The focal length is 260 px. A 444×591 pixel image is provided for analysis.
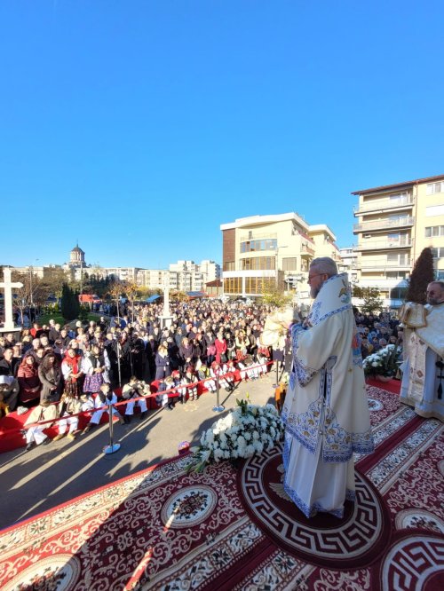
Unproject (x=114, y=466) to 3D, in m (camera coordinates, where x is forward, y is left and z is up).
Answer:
(4.57, 1.89, -3.00)

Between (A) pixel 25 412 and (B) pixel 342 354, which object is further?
(A) pixel 25 412

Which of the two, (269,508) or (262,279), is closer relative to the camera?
(269,508)

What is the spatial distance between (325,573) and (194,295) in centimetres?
4789

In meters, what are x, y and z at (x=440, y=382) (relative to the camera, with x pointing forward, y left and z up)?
(4.64, -3.88, -1.54)

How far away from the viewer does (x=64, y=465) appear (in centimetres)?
461

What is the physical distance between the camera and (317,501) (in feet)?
8.54

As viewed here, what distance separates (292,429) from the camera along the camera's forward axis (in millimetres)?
2625

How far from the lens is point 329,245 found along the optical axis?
52062 mm

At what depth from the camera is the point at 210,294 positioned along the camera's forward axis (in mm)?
66812

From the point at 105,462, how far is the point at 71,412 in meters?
1.67

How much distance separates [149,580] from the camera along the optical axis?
2.17 m

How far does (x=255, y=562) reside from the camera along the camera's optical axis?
2283mm

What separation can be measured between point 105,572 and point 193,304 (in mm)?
30153

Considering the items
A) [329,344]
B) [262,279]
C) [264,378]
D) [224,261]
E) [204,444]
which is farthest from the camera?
[224,261]

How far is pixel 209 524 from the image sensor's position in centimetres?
267

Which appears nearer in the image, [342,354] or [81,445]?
[342,354]

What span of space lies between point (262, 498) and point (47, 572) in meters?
2.11

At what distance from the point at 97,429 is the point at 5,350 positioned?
4142 mm

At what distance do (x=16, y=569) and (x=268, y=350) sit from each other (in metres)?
9.03

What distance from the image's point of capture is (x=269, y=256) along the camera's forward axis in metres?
41.3

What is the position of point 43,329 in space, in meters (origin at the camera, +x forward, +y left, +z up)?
(10.41, 7.11, -1.37)

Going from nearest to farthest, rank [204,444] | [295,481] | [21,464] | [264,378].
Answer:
[295,481] < [204,444] < [21,464] < [264,378]
